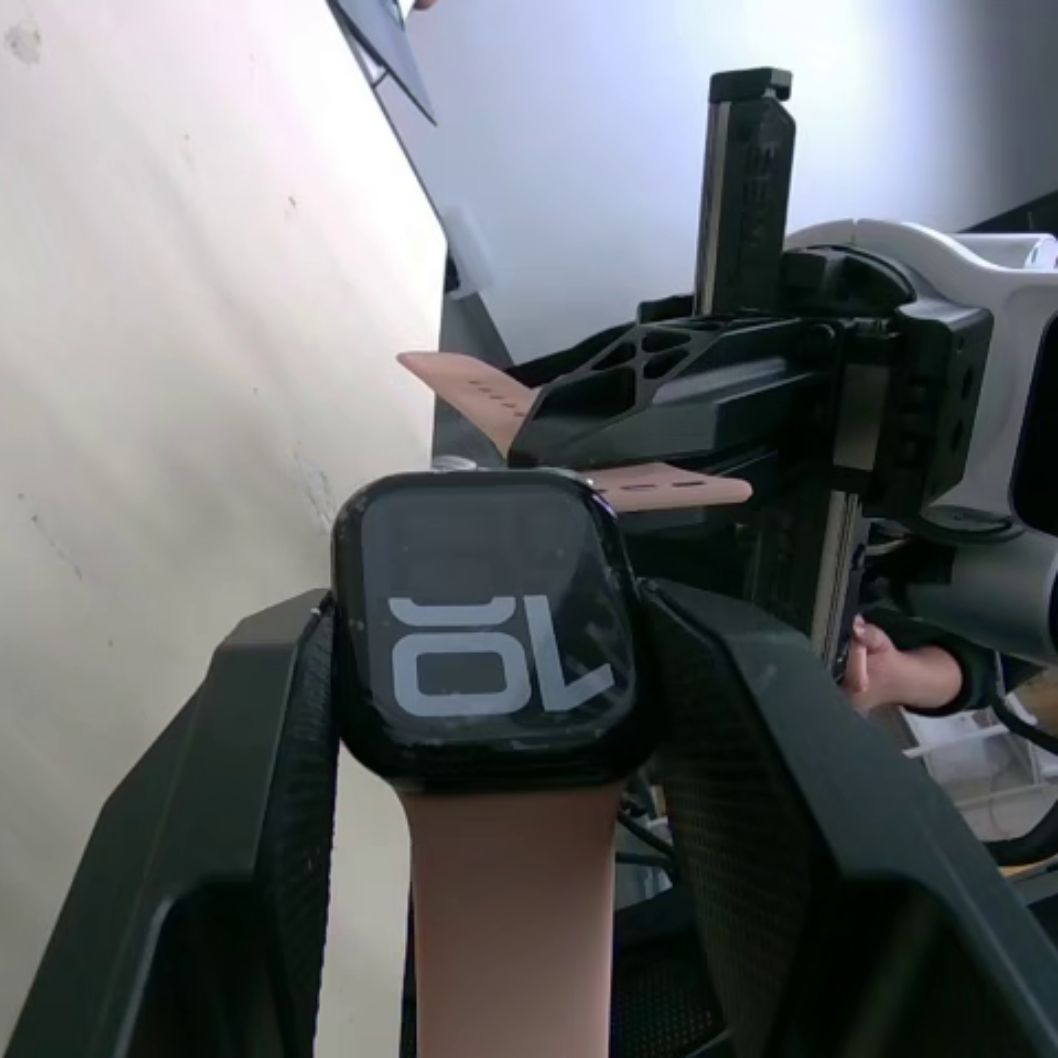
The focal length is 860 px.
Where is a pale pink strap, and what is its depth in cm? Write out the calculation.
Position in the image: (510, 869)
Opposite edges: (416, 931), (611, 921)
Size in the image = √((611 − 416)² + (931 − 921)²) = 195 px
Physical size ≈ 2.1 cm
Distance = focal length × physical size / size in the image = 860 × 2.1 / 195 = 9.3 cm
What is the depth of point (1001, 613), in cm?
28.6
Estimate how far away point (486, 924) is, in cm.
8.8
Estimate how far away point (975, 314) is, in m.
0.151
